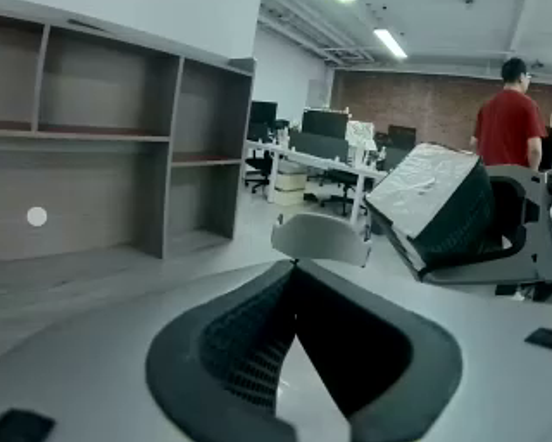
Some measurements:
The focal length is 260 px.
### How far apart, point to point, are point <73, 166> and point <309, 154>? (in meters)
Roughly 2.586 m in a straight line.

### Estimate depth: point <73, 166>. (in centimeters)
The camera is 56.2 cm from point <73, 166>.

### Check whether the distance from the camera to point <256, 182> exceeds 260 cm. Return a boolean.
True

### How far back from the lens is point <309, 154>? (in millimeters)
It's about 2898 mm away.

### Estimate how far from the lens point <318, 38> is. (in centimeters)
Maybe 376.1 cm.

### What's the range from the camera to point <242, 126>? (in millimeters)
Close to 791 mm.

